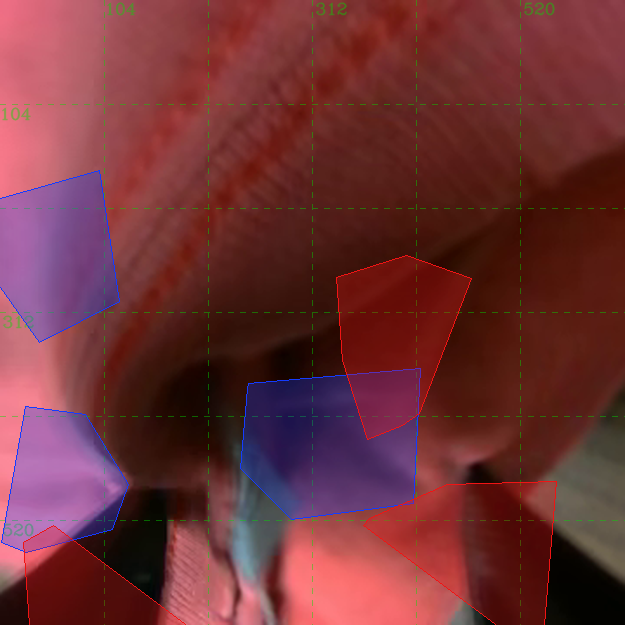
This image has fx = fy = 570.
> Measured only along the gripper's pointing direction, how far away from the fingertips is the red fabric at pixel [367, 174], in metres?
0.009 m
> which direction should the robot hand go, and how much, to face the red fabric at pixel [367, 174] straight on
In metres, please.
Right by 0.008 m and up by 0.055 m
